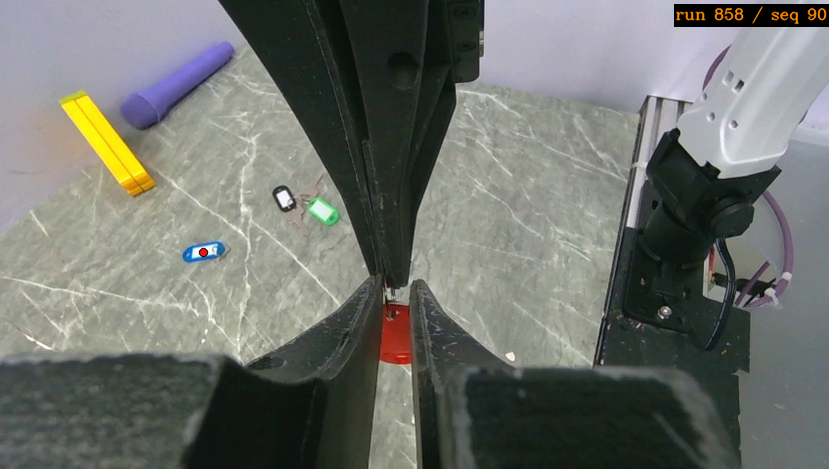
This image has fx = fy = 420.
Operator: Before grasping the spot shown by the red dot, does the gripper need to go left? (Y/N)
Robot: Y
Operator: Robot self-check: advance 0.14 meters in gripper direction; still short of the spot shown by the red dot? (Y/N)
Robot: Y
